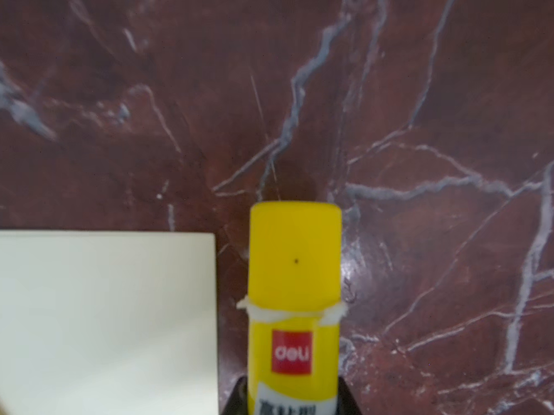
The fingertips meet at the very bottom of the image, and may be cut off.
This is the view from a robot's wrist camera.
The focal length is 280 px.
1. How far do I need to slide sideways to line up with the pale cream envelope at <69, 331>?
7.2 centimetres left, more or less.
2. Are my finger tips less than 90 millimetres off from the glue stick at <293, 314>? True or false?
True
